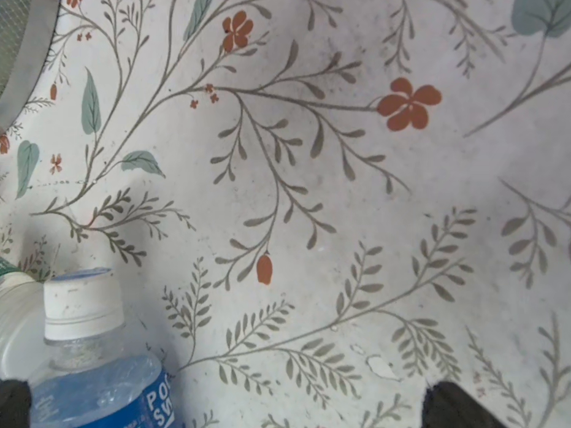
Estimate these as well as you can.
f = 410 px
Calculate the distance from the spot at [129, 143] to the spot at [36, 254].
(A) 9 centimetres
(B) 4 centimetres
(A) 9 centimetres
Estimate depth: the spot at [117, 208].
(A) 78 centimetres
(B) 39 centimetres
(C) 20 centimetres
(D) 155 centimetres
(C) 20 centimetres
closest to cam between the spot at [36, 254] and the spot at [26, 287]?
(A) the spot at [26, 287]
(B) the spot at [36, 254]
(A) the spot at [26, 287]
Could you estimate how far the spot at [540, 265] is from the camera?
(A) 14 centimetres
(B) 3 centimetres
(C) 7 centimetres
(A) 14 centimetres
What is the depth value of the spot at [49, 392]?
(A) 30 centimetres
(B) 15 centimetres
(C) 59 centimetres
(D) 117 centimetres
(B) 15 centimetres
